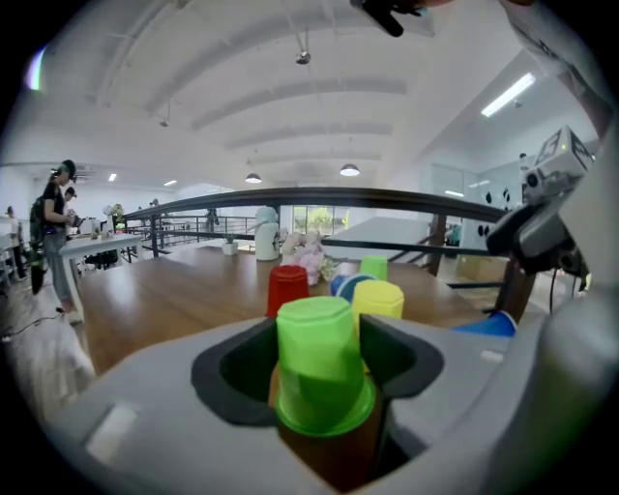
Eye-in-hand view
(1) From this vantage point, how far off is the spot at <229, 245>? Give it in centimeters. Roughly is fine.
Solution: It's 52 centimeters away.
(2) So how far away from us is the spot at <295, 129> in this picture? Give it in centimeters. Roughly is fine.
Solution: Its depth is about 340 centimeters.
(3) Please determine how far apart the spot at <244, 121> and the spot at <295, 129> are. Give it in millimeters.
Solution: Around 1415 millimeters, point to point.
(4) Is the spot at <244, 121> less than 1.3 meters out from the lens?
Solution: No.
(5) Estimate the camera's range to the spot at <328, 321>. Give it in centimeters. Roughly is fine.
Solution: Approximately 7 centimeters.
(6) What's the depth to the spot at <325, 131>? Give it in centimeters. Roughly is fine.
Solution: The camera is 336 centimeters from the spot at <325, 131>.
